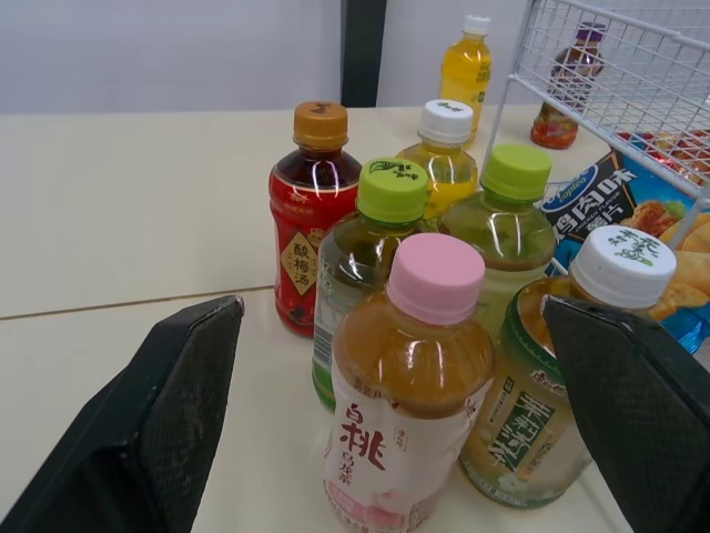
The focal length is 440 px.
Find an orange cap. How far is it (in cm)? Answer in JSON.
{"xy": [321, 126], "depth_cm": 23.1}
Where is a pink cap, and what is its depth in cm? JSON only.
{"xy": [436, 280], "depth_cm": 13.4}
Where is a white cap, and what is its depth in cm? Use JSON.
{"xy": [625, 267], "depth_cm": 14.4}
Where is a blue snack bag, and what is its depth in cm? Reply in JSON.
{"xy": [588, 198], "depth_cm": 32.4}
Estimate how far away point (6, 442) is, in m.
0.24
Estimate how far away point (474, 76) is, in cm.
51.7
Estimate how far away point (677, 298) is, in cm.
26.0
